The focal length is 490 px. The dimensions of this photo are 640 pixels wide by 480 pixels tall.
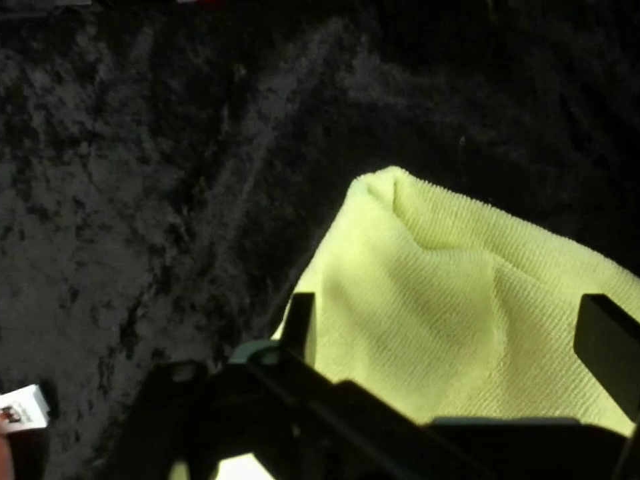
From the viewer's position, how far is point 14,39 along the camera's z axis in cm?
23.9

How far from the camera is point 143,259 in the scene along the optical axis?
0.231m

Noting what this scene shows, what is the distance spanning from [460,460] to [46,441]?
0.235 meters

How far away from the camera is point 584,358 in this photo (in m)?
0.149

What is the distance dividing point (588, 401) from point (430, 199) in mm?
95

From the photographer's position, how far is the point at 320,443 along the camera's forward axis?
0.091 metres

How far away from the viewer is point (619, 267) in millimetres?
186

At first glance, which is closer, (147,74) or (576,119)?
(576,119)

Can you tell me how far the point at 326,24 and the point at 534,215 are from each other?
0.395 ft

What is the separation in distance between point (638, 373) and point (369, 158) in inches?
5.08

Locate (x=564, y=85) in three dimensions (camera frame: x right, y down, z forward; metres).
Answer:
(0.100, -0.064, 0.194)

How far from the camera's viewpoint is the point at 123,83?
0.230 m

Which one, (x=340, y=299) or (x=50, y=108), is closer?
(x=340, y=299)

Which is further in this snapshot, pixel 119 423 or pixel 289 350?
pixel 119 423

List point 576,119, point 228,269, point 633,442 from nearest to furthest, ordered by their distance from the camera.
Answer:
point 633,442
point 576,119
point 228,269

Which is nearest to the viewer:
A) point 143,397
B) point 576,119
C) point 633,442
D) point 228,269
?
point 633,442

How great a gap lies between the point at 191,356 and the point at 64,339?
6.3 cm

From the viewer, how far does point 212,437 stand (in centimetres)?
11.1

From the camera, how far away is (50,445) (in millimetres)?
242

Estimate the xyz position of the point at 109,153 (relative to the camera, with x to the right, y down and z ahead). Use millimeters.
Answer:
(-96, -40, 232)

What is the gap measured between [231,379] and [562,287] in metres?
0.132

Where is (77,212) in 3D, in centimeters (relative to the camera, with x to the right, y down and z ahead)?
(-11.2, -1.3, 23.6)

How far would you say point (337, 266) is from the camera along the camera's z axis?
19.7cm
